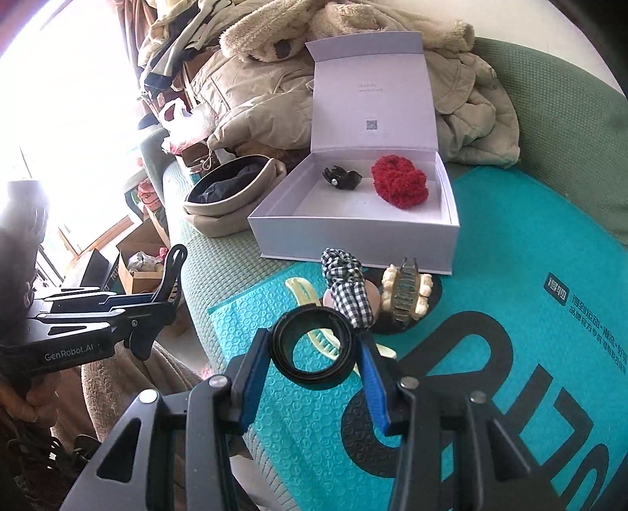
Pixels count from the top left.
Question: Okay, how far behind the decorated brown clip @ (406, 291) does the spot at (146, 109) sit (cm)? No need to be exact. Return JSON.
Answer: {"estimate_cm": 78}

Question: The fuzzy red scrunchie @ (400, 186) is how far from the small black bow @ (341, 179) (cm)? No need to be exact. Return JSON.
Answer: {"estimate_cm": 11}

Question: Answer this for the image: the spot at (260, 435) closer to the camera than the small black bow @ (341, 179)? Return JSON.
Answer: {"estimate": true}

Question: Find the distance between the gingham scrunchie @ (349, 291) and the camera. Measure in cm. No need to be exact. Return JSON.
Answer: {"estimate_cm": 18}

Question: What's the camera's distance to the fuzzy red scrunchie @ (400, 186) (cm)? No need to be exact. Return JSON.
Answer: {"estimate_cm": 28}

Question: Depth of the open lavender gift box @ (353, 232) from the viewer (cm)? No need to be exact. Return JSON.
Answer: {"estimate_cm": 23}

